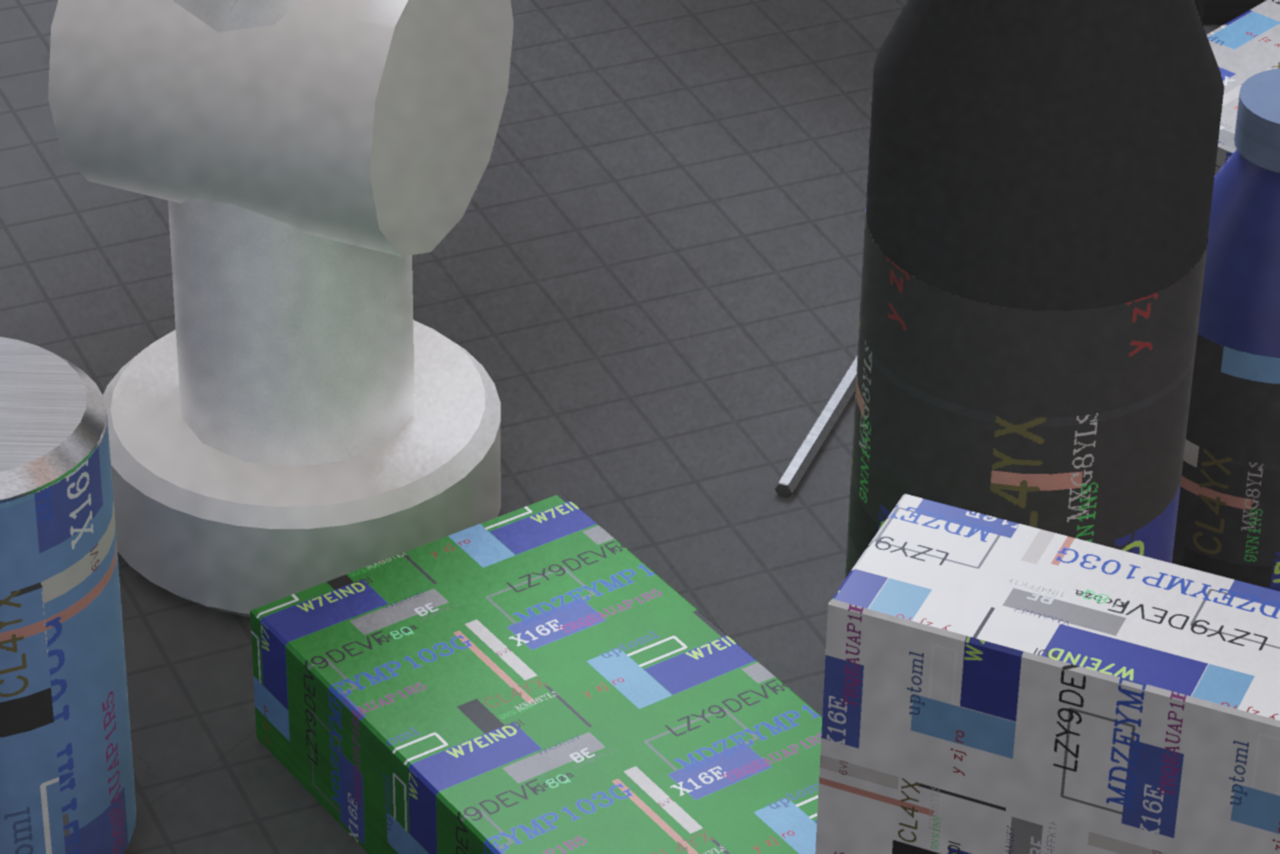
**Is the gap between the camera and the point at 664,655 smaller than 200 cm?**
yes

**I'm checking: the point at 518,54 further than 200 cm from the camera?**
no

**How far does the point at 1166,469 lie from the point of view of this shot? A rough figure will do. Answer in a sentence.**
I'd say 88 cm.

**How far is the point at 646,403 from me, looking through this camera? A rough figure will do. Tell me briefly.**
Around 107 cm.

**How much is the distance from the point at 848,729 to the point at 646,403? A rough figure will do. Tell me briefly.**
Estimated: 36 cm.

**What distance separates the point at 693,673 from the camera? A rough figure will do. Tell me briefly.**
Approximately 91 cm.

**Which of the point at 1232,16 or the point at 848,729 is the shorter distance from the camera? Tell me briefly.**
Going with the point at 848,729.

